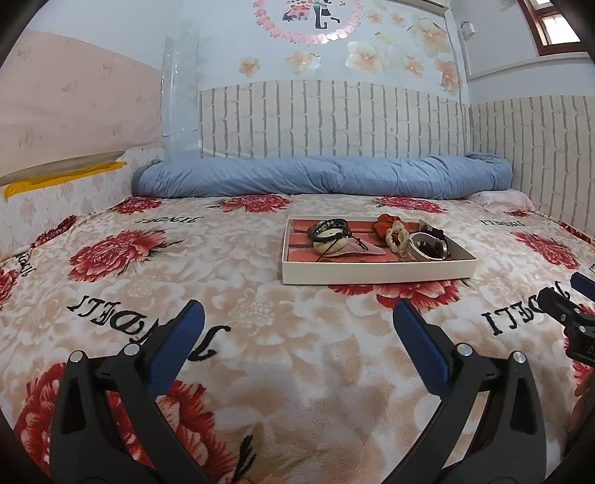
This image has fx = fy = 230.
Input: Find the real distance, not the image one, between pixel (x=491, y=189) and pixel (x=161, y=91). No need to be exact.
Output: 1945 mm
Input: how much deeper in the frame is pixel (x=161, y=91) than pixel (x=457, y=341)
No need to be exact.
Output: 854 mm
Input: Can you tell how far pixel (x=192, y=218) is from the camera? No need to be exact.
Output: 635 mm
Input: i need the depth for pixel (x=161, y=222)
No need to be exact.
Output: 582 mm
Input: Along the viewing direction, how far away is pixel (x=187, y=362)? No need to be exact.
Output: 176 mm
